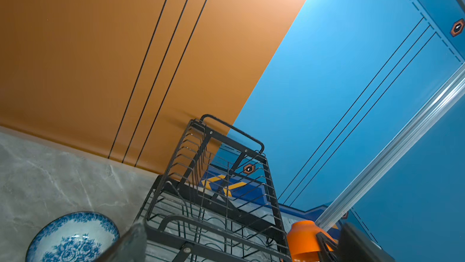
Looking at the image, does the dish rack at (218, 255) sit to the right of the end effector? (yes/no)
No.
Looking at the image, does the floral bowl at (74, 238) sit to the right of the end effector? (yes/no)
No.
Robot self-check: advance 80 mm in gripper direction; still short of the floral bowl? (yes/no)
Yes.
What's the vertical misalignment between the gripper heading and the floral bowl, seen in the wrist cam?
Go 253 mm down.
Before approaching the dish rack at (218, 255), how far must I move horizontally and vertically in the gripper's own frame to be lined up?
Move the gripper 28 mm left and 148 mm down.
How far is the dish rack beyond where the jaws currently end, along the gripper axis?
That'd be 82 mm.
